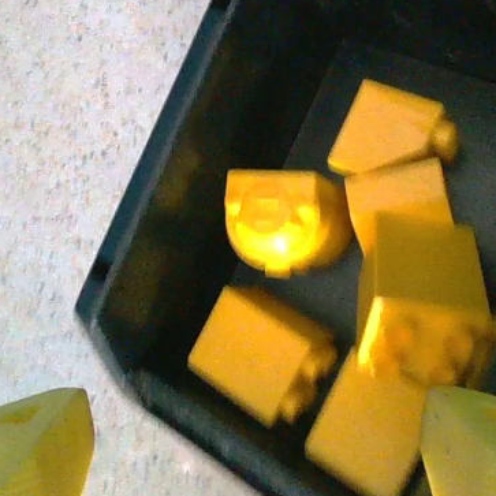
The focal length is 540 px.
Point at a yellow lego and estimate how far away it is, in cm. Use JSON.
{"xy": [265, 354], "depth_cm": 18.6}
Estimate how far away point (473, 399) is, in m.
0.083
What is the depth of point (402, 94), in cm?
17.7
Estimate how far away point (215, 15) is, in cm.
15.8
